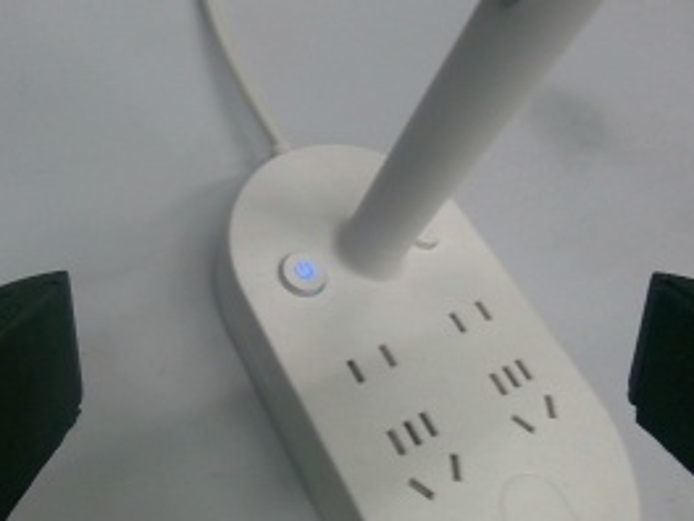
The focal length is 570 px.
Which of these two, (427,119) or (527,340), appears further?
(527,340)

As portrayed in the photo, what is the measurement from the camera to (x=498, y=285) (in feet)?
0.71

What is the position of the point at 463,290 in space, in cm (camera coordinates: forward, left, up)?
(20.9, -4.2, -1.1)

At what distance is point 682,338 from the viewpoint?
0.272 ft

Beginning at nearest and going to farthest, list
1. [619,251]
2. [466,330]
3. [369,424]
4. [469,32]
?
[469,32] → [369,424] → [466,330] → [619,251]

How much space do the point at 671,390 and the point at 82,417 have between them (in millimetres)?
159

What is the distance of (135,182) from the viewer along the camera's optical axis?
223mm

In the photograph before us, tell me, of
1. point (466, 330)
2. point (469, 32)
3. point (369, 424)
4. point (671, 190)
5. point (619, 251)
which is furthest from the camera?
point (671, 190)

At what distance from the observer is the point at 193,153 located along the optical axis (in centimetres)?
24.0

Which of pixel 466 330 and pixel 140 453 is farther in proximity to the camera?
pixel 466 330

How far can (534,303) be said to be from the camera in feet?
0.86

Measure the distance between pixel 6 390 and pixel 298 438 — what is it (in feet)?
0.39

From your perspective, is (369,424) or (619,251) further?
(619,251)

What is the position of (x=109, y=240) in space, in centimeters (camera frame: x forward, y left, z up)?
(20.7, 8.9, 0.7)

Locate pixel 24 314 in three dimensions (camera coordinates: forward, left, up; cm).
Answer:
(7.1, 4.2, -0.7)

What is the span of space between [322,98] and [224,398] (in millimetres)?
160

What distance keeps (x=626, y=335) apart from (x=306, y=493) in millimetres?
169

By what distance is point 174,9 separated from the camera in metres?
0.28

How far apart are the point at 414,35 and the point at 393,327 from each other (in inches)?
8.38

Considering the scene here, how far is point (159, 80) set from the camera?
255 mm

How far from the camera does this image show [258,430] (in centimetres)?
19.0

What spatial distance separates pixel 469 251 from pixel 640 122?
0.701 ft

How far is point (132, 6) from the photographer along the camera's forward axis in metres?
0.27
